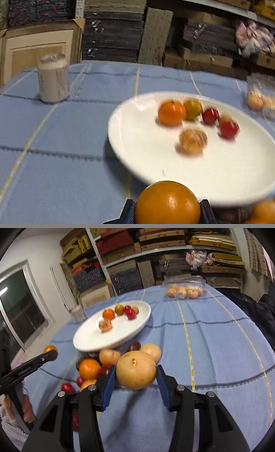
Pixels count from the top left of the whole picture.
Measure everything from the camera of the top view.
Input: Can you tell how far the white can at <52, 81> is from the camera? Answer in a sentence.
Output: The white can at <52, 81> is at a depth of 37.4cm.
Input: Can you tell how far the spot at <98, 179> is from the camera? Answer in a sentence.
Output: The spot at <98, 179> is at a depth of 23.4cm.
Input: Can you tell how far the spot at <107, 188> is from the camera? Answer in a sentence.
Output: The spot at <107, 188> is at a depth of 22.2cm.
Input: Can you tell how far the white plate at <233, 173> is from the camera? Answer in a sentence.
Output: The white plate at <233, 173> is at a depth of 24.4cm.
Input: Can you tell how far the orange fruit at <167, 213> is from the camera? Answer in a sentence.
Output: The orange fruit at <167, 213> is at a depth of 9.3cm.
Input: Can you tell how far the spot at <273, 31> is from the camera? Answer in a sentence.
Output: The spot at <273, 31> is at a depth of 119.1cm.
